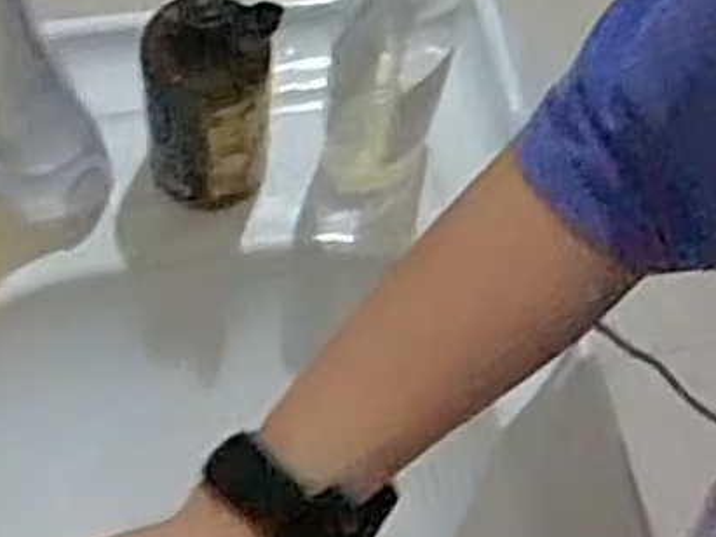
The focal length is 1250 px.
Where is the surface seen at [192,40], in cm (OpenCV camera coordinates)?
(-7.8, -10.8, 58.2)

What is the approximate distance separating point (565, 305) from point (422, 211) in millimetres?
258

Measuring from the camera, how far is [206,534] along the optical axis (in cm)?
45.8

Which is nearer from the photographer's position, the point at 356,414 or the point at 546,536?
the point at 356,414

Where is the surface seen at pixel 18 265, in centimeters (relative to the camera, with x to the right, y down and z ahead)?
(-18.5, -0.1, 67.3)

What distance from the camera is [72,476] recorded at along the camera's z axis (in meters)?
0.669

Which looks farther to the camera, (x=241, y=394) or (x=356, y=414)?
(x=241, y=394)

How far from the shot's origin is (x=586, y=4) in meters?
2.067

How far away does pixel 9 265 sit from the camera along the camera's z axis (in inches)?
26.43

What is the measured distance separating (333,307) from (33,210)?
0.574 feet

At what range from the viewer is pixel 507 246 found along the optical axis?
45.6cm

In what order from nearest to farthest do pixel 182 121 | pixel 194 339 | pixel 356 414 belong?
pixel 356 414
pixel 182 121
pixel 194 339

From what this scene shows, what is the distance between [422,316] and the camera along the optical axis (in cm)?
46.2

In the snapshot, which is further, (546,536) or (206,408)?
(546,536)

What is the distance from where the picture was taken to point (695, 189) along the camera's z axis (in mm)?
440

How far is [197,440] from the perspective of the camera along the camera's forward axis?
69.2cm

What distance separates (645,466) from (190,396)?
1.258 feet

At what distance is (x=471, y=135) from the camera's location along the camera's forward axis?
700mm

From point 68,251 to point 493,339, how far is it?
0.301 m

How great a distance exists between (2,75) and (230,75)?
5.53 inches

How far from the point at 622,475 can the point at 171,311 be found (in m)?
0.400

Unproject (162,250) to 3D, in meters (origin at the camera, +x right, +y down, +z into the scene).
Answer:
(-0.107, -0.010, 0.681)

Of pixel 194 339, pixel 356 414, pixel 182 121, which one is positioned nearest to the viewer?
pixel 356 414
